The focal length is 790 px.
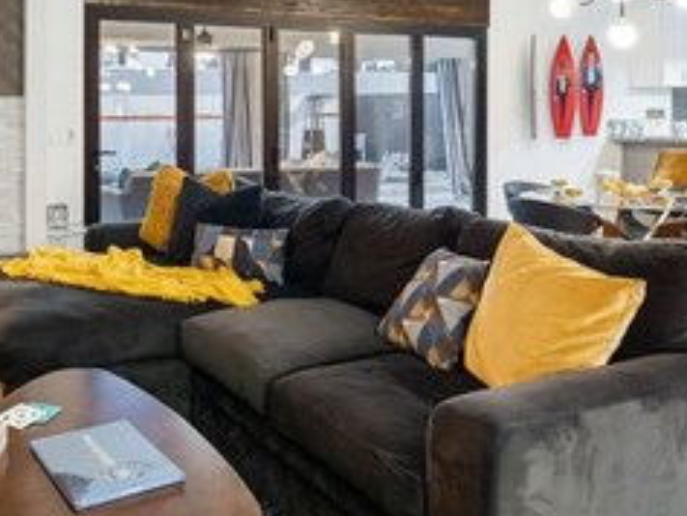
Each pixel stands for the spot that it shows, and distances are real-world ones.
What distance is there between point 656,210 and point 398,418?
127 inches

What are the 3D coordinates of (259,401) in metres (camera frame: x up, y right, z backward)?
(-0.44, -0.29, -2.65)

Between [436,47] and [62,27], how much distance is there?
3332 millimetres

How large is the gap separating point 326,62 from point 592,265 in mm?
3960

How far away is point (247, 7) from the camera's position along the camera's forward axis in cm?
561

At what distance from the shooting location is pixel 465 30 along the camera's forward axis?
693 centimetres

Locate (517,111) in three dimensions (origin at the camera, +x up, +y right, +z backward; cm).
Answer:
(134, 148, -736)

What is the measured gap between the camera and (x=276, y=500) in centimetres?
270

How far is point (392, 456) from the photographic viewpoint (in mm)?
2114

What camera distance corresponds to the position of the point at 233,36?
5630 millimetres

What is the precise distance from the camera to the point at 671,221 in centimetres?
496

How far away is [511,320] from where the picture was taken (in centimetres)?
249

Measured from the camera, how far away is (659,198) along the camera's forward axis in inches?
204

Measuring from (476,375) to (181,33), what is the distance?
145 inches

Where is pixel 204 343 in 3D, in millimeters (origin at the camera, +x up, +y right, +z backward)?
(-310, -536, -3019)

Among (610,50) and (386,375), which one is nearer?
(386,375)

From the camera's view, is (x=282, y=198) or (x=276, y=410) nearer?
(x=276, y=410)

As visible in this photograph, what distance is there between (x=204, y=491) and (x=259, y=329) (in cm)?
115

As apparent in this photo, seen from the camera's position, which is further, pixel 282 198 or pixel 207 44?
pixel 207 44

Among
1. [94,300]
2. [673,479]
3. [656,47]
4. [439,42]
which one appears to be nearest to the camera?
[673,479]

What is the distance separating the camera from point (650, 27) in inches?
315

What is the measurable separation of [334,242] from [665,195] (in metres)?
2.53

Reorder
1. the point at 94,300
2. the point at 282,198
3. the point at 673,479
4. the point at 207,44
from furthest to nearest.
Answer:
the point at 207,44
the point at 282,198
the point at 94,300
the point at 673,479
